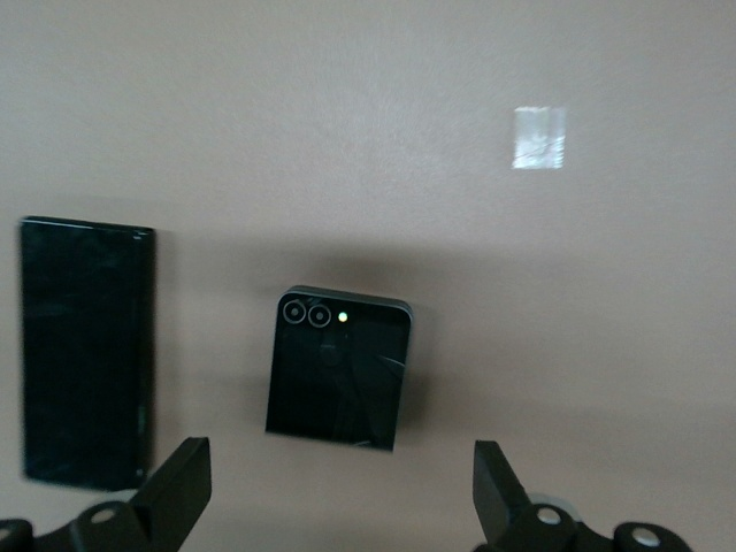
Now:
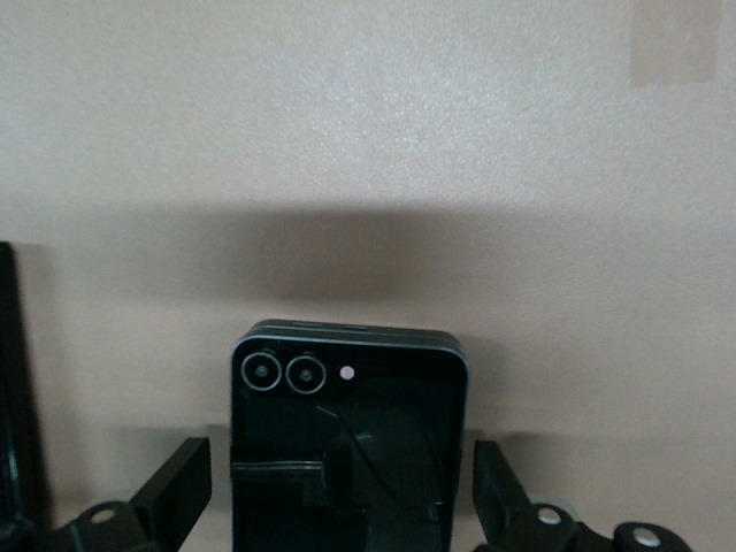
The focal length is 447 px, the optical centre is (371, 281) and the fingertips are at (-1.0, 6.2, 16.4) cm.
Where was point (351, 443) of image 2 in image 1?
[342, 357]
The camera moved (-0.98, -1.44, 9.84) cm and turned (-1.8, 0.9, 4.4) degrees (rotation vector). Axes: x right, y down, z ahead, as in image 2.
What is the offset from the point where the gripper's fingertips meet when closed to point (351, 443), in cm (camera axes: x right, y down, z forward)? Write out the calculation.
In image 1: (342, 357)
Lens distortion: small
Corrected for the turn = (342, 357) rotated by (1.8, -0.9, -4.4) degrees = (340, 345)
Disparity in y = 345 - 443 = -98 px
Pixels from centre = 345 - 281 = 64 px
Depth = (focal length × move down - pixels from centre × move ahead) / disparity = (447 × (-1.44) - 64 × 9.84) / (-98) = (-643.68 - 629.76) / (-98) = -1273.44 / (-98) = 13.0 cm
Right of the camera = (x - centre x) × depth / focal length = (351 - 371) × 13.0 / 447 = -0.6 cm
Down from the camera = (y - centre y) × depth / focal length = (443 - 281) × 13.0 / 447 = 4.7 cm
Offset = (right, down, depth) - fingertips = (-0.6, 4.7, 13.0) - (-1.0, 6.2, 16.4) = (0.4, -1.5, -3.4) cm
Between the fingers? maybe
